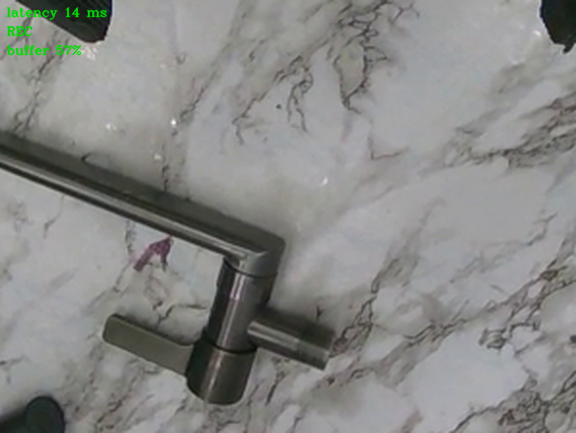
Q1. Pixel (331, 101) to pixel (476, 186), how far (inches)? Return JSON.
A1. {"result_in": 3.1}

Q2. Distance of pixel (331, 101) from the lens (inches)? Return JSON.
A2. {"result_in": 14.0}

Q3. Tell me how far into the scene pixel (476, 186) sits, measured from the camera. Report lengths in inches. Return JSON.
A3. {"result_in": 13.9}

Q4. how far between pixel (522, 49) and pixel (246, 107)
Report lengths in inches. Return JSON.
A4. {"result_in": 5.2}

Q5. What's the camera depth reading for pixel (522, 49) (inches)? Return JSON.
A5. {"result_in": 13.1}

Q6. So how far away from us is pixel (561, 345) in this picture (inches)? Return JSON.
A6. {"result_in": 14.4}

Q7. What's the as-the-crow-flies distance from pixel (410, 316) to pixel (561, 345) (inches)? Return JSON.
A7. {"result_in": 2.8}

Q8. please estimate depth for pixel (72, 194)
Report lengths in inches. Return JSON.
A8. {"result_in": 14.6}

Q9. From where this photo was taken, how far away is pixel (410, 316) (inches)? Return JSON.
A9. {"result_in": 14.9}

